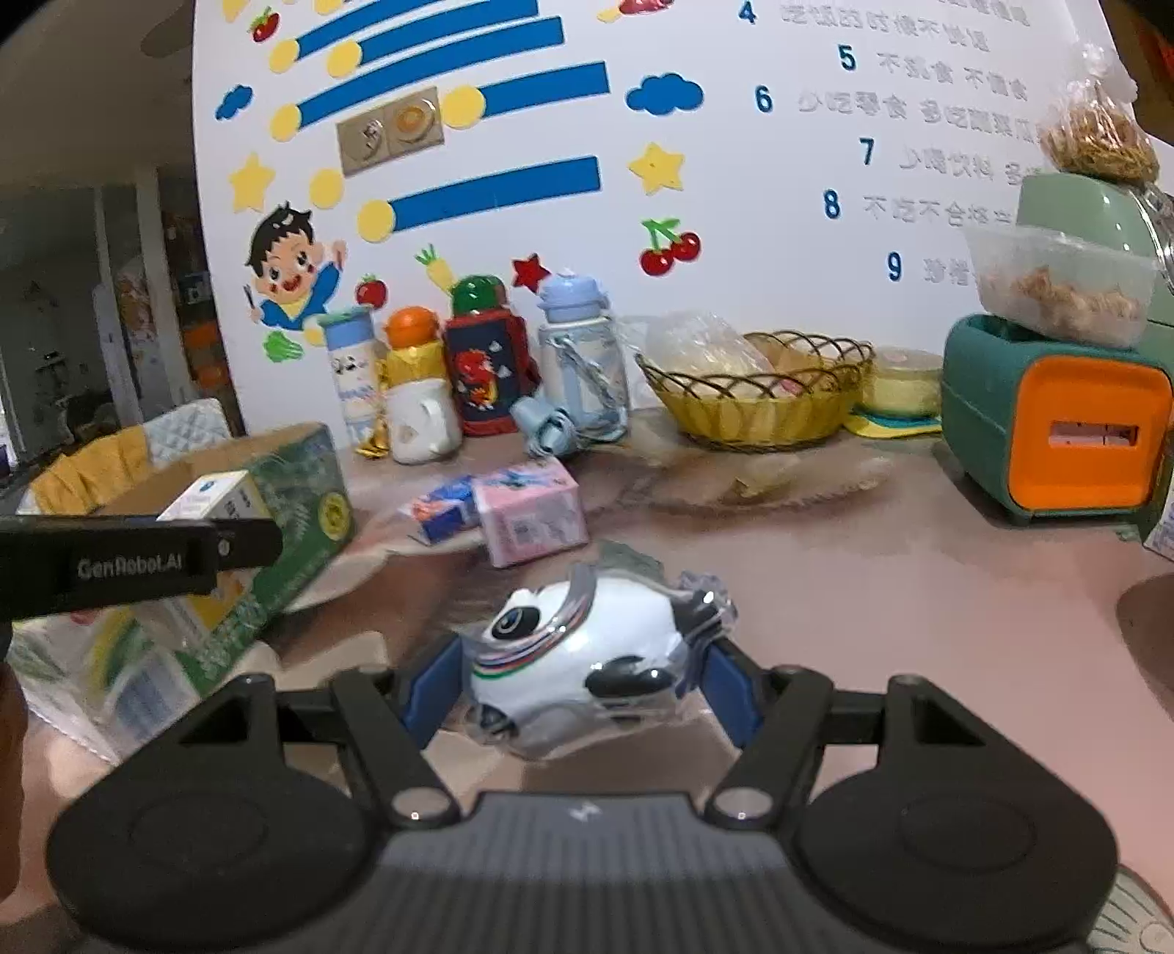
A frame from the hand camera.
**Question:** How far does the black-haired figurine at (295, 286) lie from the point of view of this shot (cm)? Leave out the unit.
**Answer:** 69.4

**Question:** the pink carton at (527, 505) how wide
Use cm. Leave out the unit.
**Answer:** 6.4

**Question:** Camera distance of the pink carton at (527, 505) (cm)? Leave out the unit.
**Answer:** 34.6

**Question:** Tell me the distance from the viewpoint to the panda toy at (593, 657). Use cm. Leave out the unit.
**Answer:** 11.6

